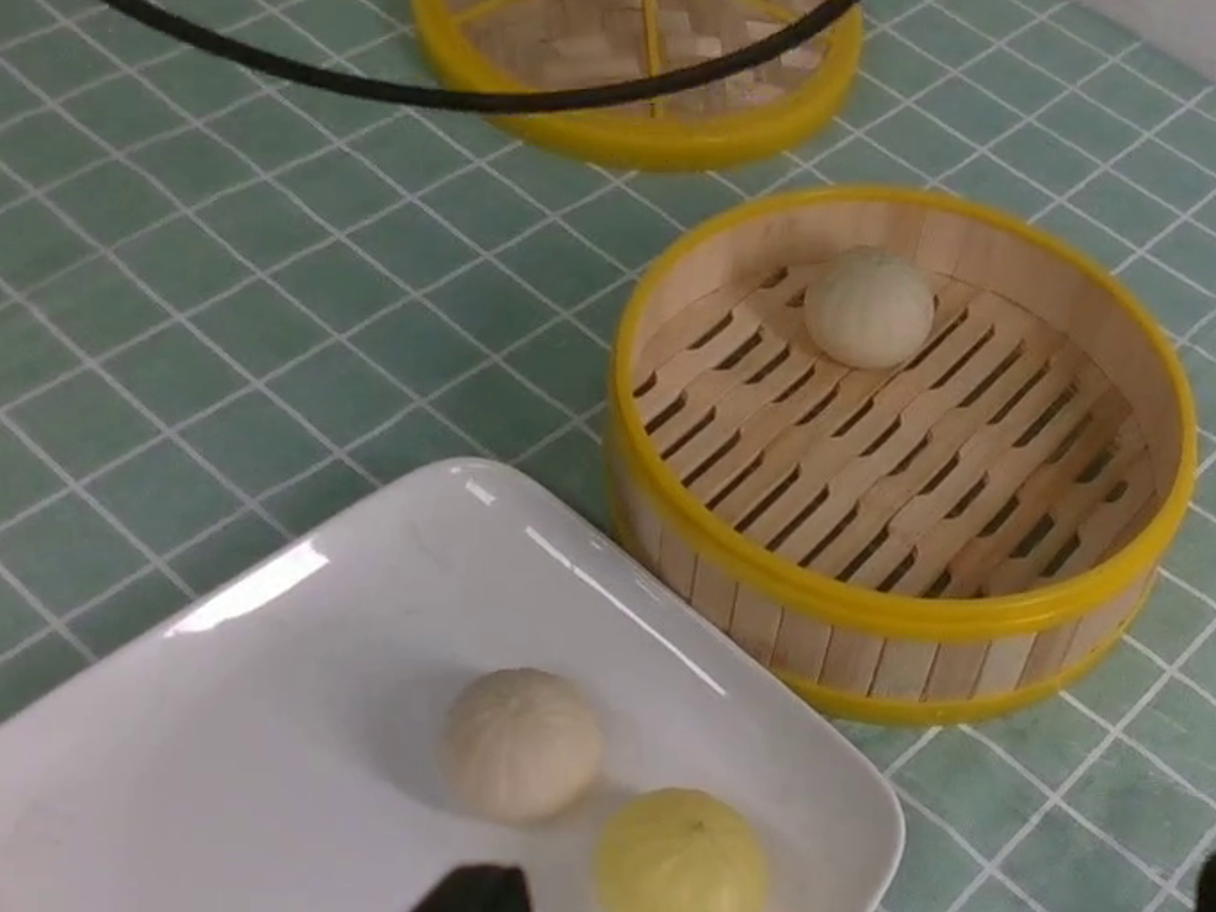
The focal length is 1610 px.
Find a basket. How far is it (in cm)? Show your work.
Location: (910, 519)
Edges: (666, 253), (1127, 623)
Size in the image = sqrt((1127 - 666)**2 + (623 - 253)**2) = 591 px
Physical size ~ 22.9 cm
Depth = focal length * physical size / size in the image = 1610 * 22.9 / 591 = 62.4 cm
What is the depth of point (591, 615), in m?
0.592
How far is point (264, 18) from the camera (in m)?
0.810
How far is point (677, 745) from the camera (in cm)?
56.3
